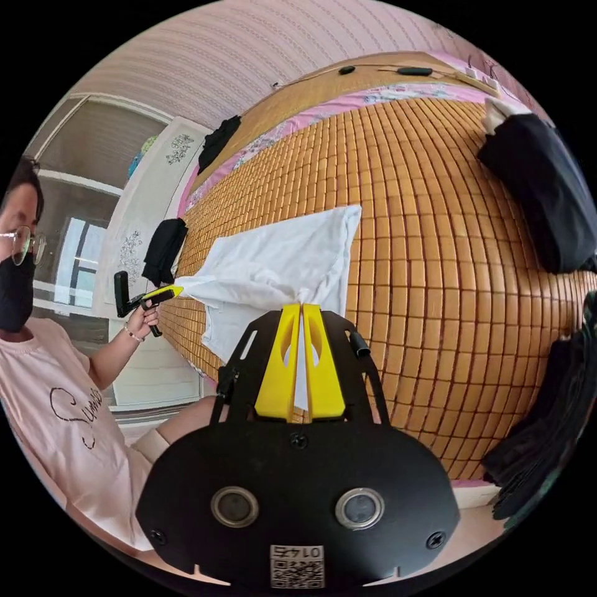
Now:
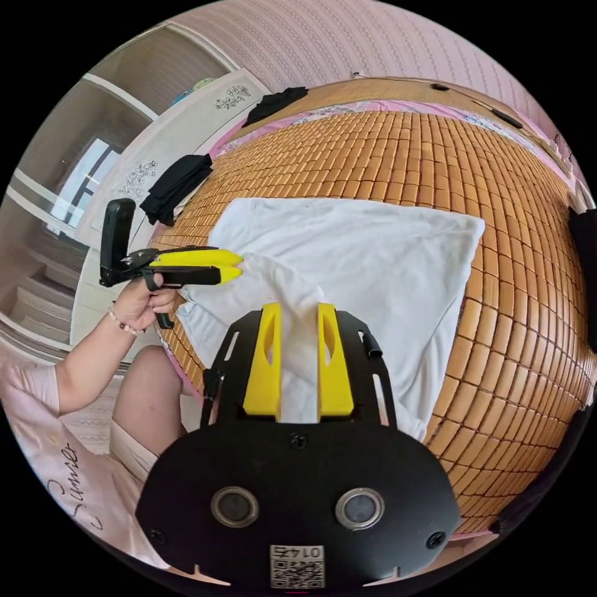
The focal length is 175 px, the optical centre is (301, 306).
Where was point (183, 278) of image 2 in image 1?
moved
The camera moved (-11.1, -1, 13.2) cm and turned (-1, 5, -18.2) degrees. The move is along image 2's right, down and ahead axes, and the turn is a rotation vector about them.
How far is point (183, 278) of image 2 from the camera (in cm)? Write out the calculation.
Match in image 1: it moved, so can't triangulate
Estimated depth ≈ 17.7 cm
